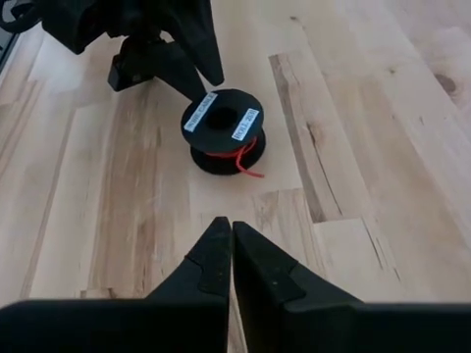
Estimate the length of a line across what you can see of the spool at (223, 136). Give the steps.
Physical size ≈ 7.1 cm
Edge pixels: (223, 89), (223, 175)
Apparent size = 175 - 89 = 86 px
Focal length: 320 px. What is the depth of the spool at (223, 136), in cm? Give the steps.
Distance = focal length × physical size / apparent size = 320 × 7.1 / 86 = 26.4 cm
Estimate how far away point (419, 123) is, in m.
0.250
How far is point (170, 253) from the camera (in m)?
0.237
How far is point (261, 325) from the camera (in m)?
0.070
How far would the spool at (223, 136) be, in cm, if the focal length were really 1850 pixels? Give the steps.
Distance = focal length × physical size / apparent size = 1850 × 7.1 / 86 = 152.7 cm
